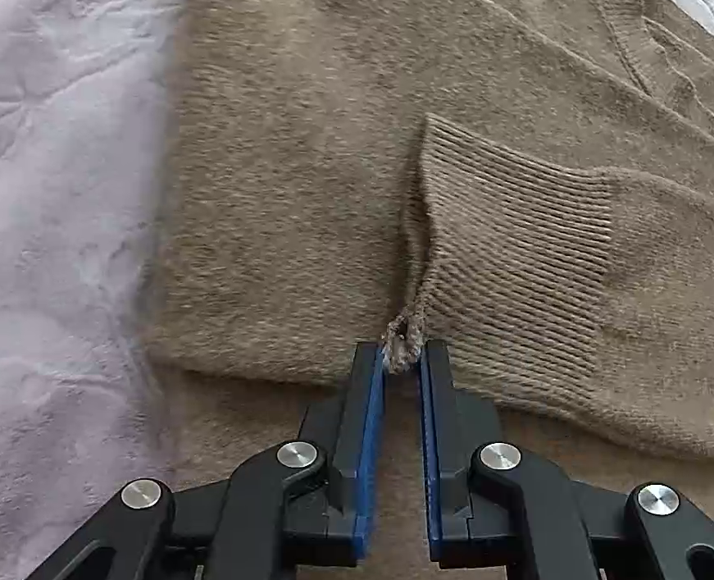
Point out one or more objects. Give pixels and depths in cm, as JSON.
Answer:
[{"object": "taupe knit sweater", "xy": [403, 93], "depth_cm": 14.1}]

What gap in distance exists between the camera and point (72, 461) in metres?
0.11

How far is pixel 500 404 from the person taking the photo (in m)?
0.14

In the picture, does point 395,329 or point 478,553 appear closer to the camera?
point 478,553

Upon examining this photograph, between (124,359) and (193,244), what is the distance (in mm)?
34

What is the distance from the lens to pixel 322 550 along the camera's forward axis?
6.9cm

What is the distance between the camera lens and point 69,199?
0.367 ft

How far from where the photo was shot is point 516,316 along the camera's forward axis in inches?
5.66

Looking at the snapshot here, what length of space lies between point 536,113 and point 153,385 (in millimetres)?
145

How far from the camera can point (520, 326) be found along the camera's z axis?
0.14 meters

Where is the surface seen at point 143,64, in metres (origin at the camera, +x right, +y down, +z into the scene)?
(-0.060, -0.059, 0.119)

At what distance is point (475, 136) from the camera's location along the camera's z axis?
0.14 metres

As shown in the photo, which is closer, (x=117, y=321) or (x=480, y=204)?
(x=117, y=321)

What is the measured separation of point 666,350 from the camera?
16.7cm

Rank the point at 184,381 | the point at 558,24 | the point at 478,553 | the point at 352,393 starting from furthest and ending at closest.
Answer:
the point at 558,24 > the point at 184,381 > the point at 352,393 > the point at 478,553

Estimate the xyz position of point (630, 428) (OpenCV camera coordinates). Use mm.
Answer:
(94, 52, 153)

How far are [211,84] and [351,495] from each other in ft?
0.34

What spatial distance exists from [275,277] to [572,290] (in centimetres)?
9.4
